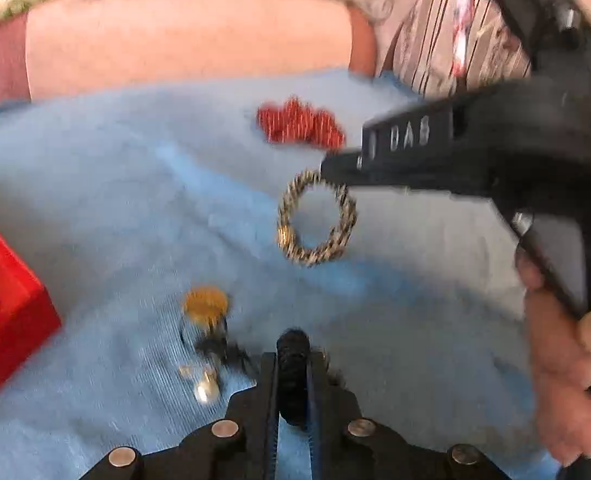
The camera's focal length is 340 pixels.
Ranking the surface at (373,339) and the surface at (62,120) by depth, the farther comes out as the surface at (62,120).
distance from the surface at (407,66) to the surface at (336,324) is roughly 28 in
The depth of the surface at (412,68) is 26 in.
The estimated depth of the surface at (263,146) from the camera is 13 in.
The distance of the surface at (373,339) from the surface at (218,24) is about 23 in.
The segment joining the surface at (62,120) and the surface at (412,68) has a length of 27 in.
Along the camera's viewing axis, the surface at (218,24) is 20 in out.
